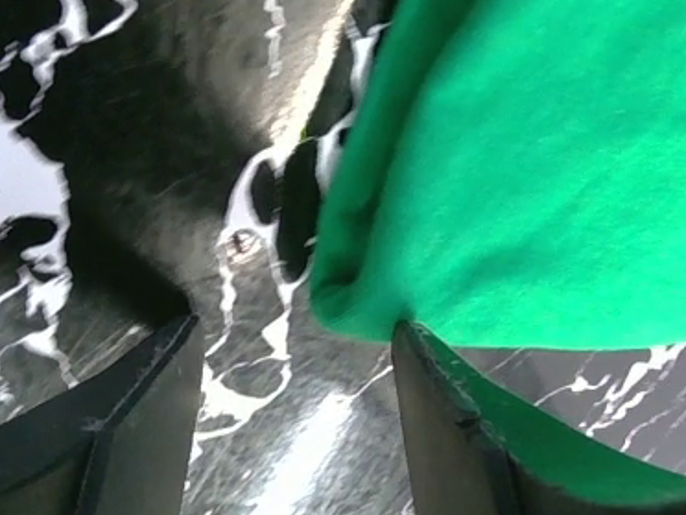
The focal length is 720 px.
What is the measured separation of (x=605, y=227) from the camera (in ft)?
0.547

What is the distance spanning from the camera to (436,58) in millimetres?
131

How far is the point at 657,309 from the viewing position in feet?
0.638

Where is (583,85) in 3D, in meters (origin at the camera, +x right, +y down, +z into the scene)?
(0.046, -0.033, 0.141)

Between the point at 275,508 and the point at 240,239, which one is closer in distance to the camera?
the point at 240,239

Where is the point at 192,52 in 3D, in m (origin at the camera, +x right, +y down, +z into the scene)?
(-0.025, -0.034, 0.117)

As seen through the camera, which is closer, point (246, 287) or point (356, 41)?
point (356, 41)

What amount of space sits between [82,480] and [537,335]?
129mm

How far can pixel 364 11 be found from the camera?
5.00 inches

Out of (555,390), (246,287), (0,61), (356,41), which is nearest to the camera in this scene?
(0,61)

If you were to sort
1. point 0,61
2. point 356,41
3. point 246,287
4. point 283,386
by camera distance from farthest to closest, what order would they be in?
point 283,386
point 246,287
point 356,41
point 0,61

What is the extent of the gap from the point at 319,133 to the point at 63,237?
0.167 ft

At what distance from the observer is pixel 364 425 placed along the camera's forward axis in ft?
0.651

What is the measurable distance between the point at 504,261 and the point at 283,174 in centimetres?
5.3

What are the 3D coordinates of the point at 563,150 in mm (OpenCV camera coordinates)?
(45, -22, 148)

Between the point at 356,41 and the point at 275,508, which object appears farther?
the point at 275,508

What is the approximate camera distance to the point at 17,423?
87 millimetres

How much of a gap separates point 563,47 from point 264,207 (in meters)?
0.064

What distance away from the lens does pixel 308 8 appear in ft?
0.399

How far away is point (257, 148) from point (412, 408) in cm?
5.5

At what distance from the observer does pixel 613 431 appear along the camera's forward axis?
0.271m

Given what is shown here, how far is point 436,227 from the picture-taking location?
14.7 cm
